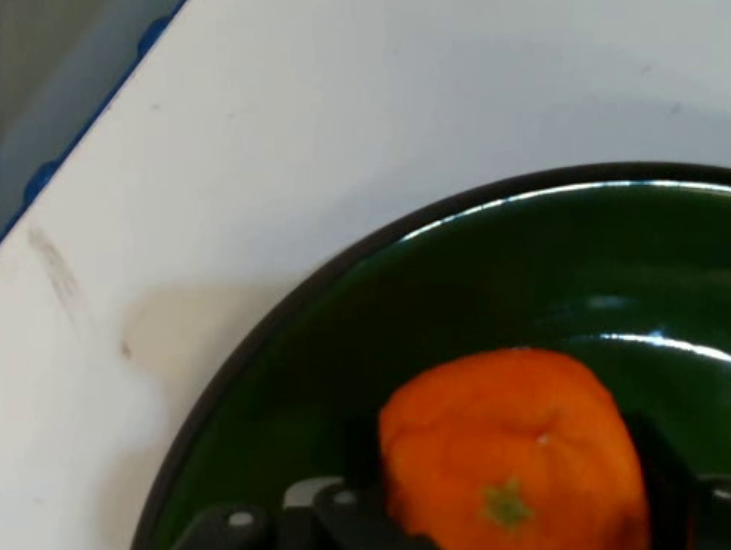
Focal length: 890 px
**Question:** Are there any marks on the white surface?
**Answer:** Yes, it has a faint brownish smudge and a few small dark specks.

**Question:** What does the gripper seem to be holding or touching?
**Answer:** An orange, mandarin-like fruit

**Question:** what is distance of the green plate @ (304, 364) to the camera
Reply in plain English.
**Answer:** 205 millimetres or so.

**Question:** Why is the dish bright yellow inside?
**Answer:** It isn't; it's dark green inside.

